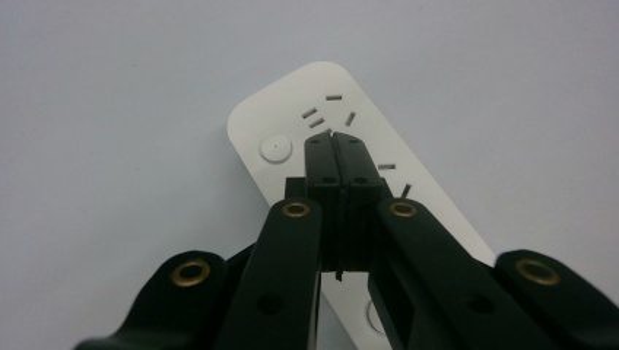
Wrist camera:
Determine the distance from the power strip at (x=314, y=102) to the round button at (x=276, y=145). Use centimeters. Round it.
approximately 3 centimeters
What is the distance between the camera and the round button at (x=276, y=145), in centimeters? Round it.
approximately 15 centimeters
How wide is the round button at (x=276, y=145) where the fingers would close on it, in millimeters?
approximately 14 millimeters
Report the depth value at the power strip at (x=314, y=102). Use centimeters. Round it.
approximately 15 centimeters
